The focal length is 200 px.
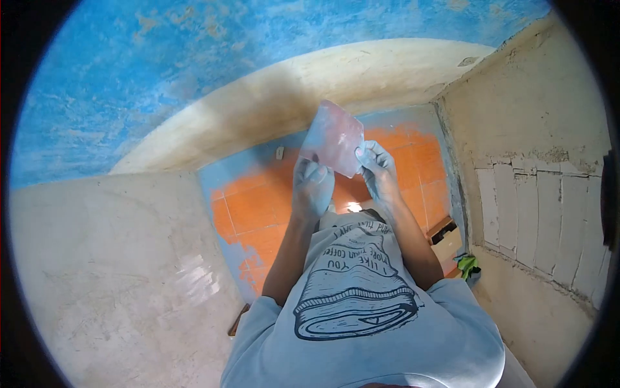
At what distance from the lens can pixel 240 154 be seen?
150.2 centimetres

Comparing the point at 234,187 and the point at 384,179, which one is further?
the point at 234,187

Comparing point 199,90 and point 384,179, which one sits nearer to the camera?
point 384,179

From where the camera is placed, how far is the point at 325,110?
11.27 inches

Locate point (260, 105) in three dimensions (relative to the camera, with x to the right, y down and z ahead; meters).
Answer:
(-0.235, -0.419, 0.786)

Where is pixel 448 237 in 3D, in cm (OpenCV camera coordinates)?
(111.1, 30.6, 134.5)

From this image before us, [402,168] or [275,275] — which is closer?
[275,275]

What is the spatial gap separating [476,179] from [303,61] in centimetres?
147.0

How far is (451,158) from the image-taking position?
136.4cm

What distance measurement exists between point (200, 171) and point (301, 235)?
152.3cm

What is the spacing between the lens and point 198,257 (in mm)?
1311

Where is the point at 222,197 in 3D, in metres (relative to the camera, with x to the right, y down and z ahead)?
(-0.779, -0.023, 1.576)

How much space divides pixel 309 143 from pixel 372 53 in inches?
21.08

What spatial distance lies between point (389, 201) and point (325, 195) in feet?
0.405

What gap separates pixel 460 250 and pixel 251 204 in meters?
2.011

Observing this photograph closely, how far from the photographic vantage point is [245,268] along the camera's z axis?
65.55 inches

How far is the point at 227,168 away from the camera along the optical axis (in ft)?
5.046

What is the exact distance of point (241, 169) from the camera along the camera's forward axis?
5.039 feet

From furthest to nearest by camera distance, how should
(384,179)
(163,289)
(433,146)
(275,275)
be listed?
(433,146) > (163,289) > (275,275) > (384,179)

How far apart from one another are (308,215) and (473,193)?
158.7 centimetres

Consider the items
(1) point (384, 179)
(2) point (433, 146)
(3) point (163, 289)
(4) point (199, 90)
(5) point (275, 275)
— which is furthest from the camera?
(2) point (433, 146)

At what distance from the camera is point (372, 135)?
4.855 feet

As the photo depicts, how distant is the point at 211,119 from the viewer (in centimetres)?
72.9
